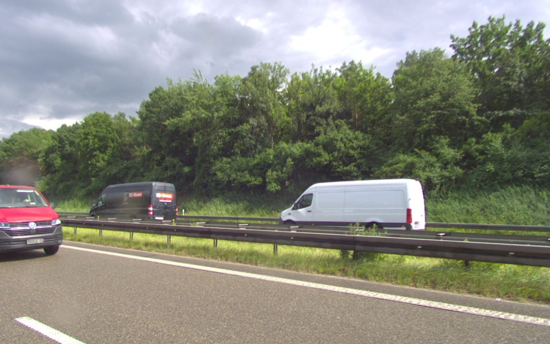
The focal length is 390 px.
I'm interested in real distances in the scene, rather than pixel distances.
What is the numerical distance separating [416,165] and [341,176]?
6627mm

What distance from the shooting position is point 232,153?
49706mm

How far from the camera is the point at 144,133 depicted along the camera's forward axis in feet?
201

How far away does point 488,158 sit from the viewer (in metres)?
34.9

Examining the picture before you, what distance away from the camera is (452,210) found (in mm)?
15498

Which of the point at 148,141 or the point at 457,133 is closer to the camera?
the point at 457,133

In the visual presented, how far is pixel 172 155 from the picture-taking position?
5374 centimetres

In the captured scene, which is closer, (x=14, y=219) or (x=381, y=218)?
(x=14, y=219)

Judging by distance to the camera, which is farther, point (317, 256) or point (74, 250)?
point (74, 250)

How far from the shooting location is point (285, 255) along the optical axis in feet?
31.8

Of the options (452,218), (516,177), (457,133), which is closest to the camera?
(452,218)

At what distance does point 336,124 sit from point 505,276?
125 ft

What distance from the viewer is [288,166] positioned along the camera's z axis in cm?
4039

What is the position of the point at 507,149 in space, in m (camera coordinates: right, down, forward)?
(18.31, -1.67, 33.18)

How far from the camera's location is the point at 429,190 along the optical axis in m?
16.2

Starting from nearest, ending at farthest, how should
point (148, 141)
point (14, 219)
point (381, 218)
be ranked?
point (14, 219), point (381, 218), point (148, 141)

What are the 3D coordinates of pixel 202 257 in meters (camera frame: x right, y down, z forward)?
(-1.84, 2.08, 9.61)

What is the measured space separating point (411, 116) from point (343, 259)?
30473 millimetres

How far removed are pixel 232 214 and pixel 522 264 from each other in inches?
1431

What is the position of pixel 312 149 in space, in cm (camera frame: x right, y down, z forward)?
(357, -208, 3909)

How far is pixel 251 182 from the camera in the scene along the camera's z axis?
42783 millimetres

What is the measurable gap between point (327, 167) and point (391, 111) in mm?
8672

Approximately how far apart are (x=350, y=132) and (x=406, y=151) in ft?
20.3
